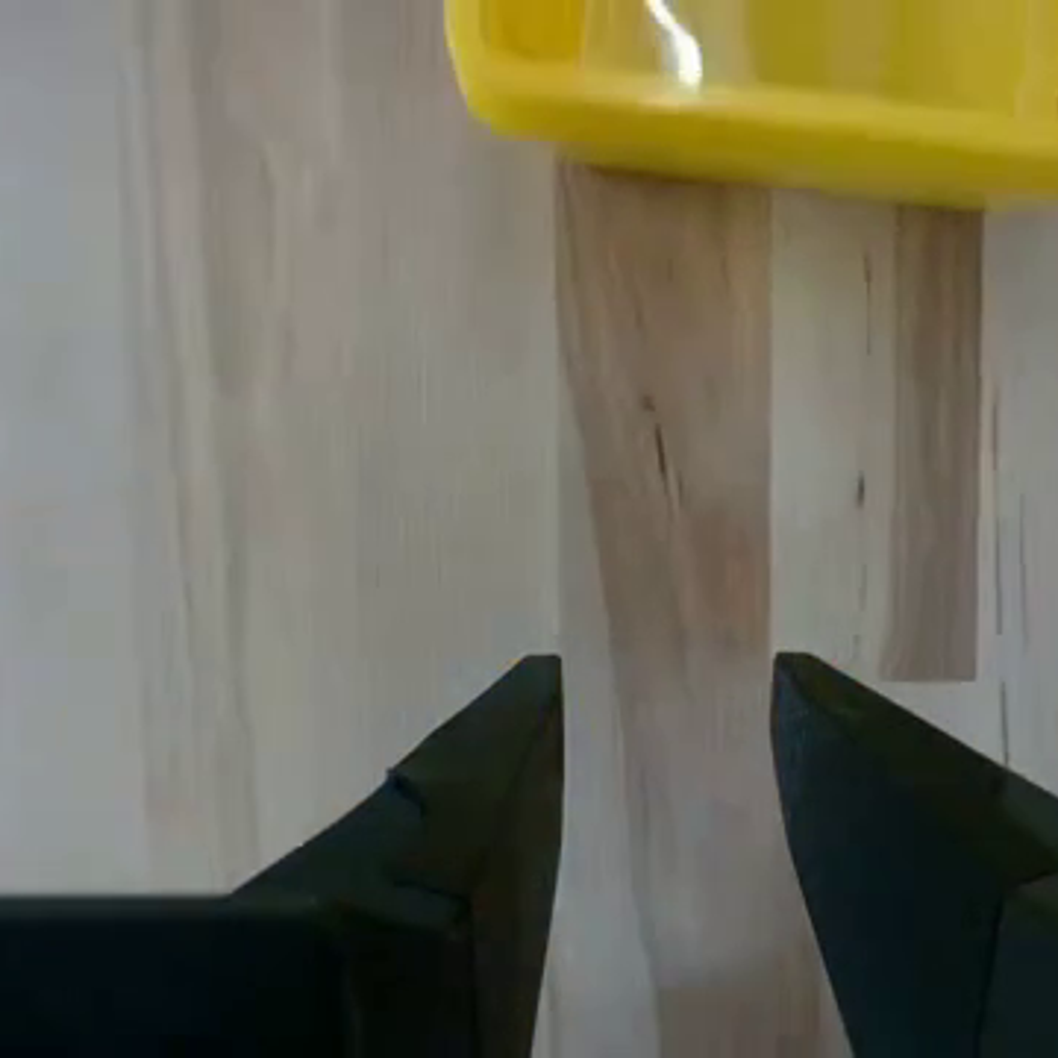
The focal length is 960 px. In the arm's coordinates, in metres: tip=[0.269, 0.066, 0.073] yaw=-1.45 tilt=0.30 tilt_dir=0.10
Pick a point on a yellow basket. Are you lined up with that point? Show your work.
Yellow basket: at (880, 72)
Going straight down, the gripper lands at: (641, 609)
Error right in the image ≈ 0.048 m
Error up in the image ≈ 0.107 m
Image right, in the arm's axes = (cos(yaw), sin(yaw)) = (cos(-1.45), sin(-1.45)) = (0.121, -0.993)
Image up, in the arm's axes = (-sin(yaw), cos(yaw)) = (0.993, 0.121)
Move = error right × image right + error up × image up = 0.048 × (0.121, -0.993) + 0.107 × (0.993, 0.121) = (0.112, -0.035) m
New position = tip + move = (0.269, 0.066) + (0.112, -0.035) = (0.381, 0.031) m
Length of the move = √(0.112² + (-0.035)²) = 0.117 m
Lined up (within 0.02 m)? 0.117 ≥ 0.02, so no
